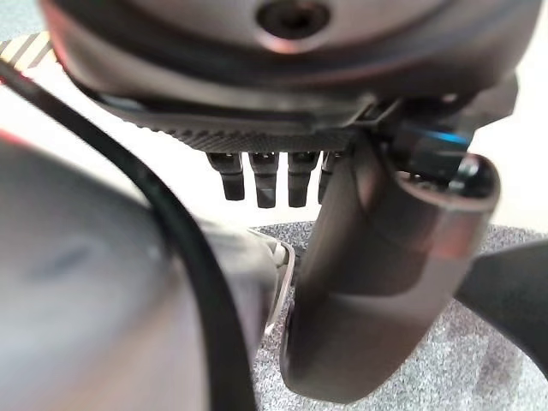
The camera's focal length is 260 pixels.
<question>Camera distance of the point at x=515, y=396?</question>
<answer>Around 0.503 metres</answer>
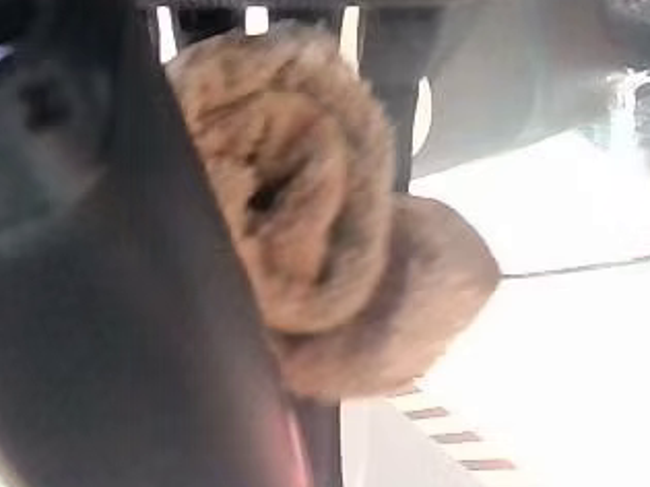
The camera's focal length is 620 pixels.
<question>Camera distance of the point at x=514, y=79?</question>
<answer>Around 0.393 metres</answer>
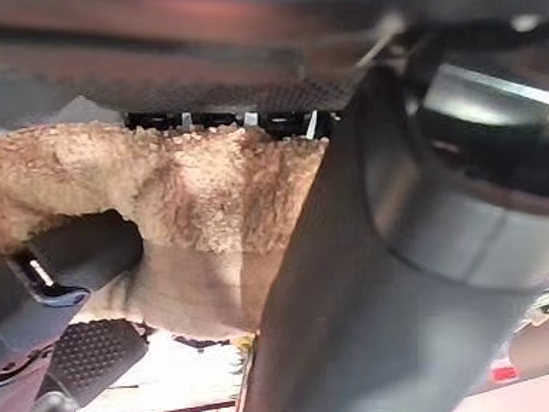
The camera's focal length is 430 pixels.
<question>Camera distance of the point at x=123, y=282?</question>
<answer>Around 0.146 metres</answer>
